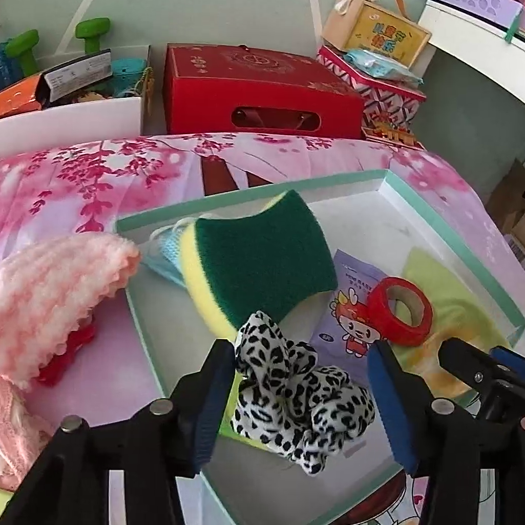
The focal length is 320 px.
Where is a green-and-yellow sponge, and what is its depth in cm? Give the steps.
Pixel: (267, 259)
Opposite edges: (237, 219), (280, 319)
Span in pixels = √((280 - 237)² + (319 - 219)²) = 109 px
Real span ≈ 6.1 cm
Distance = focal length · real span / span in pixels = 320 · 6.1 / 109 = 17.9 cm
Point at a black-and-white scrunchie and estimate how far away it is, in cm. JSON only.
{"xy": [301, 410], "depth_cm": 11.2}
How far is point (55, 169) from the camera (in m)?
0.245
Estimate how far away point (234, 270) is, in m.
0.160
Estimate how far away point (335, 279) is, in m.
0.216
